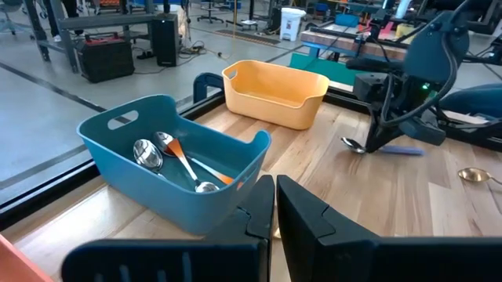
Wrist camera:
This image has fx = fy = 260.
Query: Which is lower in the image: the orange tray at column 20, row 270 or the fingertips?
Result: the orange tray at column 20, row 270
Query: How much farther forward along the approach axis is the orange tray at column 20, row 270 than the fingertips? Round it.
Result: around 5 centimeters
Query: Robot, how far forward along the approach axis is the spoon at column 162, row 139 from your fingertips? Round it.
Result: around 26 centimeters
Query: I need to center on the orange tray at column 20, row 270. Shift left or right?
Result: left
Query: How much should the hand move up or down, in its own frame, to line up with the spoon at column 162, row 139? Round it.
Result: 7 centimeters down
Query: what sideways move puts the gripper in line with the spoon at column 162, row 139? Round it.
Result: 15 centimeters to the left
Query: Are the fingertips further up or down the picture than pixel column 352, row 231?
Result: up
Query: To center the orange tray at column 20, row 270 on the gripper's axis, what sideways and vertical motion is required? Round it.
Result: 19 centimeters to the left, 10 centimeters down
